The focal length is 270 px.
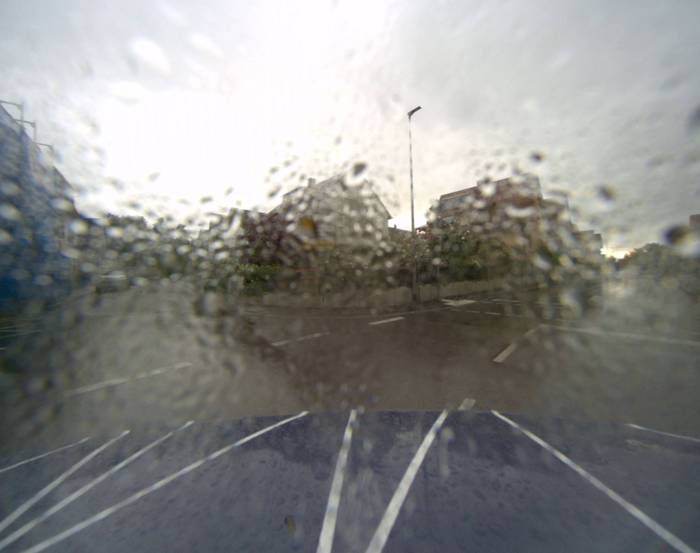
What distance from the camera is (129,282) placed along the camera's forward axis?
80.4ft

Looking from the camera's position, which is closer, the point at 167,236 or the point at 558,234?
the point at 558,234

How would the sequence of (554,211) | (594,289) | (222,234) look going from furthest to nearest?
(594,289) → (222,234) → (554,211)

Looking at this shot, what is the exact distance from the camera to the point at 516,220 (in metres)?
22.8

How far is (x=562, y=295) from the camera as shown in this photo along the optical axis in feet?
100

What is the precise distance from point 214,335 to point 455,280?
11605mm

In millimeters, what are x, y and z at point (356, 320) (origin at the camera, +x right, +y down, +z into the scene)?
(292, 1657, 10330)

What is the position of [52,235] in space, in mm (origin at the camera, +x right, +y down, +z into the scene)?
(-15511, -2128, 14602)

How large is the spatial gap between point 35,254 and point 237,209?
28.2 meters

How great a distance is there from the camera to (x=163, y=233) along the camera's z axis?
54.2 metres

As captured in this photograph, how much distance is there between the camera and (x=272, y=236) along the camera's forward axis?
60.9 ft

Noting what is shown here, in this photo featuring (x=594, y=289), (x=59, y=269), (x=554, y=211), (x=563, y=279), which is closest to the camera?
(x=59, y=269)

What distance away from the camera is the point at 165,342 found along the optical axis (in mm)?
6663

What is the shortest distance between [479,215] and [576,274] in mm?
27006

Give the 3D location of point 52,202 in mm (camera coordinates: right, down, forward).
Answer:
(-15849, -3974, 14867)

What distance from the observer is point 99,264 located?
104 ft

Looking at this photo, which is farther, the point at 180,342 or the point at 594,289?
the point at 594,289

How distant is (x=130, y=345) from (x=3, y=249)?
7112 millimetres

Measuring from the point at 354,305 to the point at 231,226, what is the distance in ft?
110

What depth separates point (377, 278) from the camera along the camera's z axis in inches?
458

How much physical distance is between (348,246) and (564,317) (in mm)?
28317

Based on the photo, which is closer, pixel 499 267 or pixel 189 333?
pixel 189 333

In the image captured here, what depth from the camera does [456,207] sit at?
28829mm
